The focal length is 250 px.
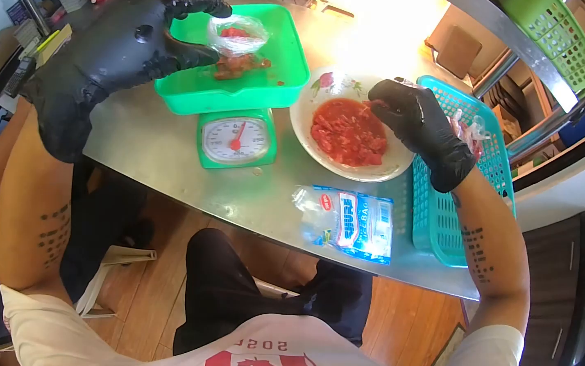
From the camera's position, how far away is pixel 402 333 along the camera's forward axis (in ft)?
3.51

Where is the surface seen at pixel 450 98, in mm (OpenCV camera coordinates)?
(348, -180, 449)

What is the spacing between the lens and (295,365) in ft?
0.84

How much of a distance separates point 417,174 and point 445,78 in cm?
39.6

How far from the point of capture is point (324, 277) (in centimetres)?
63.3

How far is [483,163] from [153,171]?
0.68m

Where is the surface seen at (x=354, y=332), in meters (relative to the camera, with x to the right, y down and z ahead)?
(0.155, 0.352, 0.511)

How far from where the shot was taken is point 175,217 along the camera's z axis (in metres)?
1.11

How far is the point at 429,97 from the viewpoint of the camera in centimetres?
26.5

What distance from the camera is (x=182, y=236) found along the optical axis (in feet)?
3.62

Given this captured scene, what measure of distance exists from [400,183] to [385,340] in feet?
3.35

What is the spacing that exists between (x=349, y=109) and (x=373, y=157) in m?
0.10

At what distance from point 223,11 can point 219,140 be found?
0.19m

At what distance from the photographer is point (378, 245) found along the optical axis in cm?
37.6

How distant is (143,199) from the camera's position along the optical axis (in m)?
1.01

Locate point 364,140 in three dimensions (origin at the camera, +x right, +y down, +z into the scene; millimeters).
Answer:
(125, -72, 419)

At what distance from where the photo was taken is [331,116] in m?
0.43
